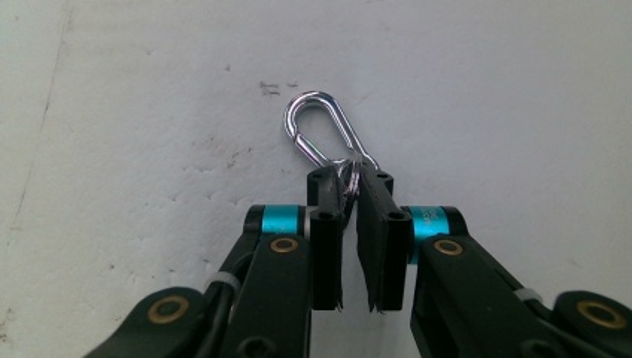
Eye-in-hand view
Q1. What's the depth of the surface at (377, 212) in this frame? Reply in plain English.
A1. The scene depth at the surface at (377, 212) is 8 centimetres.

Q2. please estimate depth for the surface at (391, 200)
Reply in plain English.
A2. Along the camera's viewing axis, the surface at (391, 200) is 9 centimetres out.

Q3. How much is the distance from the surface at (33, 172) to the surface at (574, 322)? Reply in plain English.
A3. distance from the surface at (33, 172) to the surface at (574, 322) is roughly 18 centimetres

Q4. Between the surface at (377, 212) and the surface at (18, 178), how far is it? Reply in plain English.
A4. The straight-line distance between the surface at (18, 178) and the surface at (377, 212) is 15 centimetres.

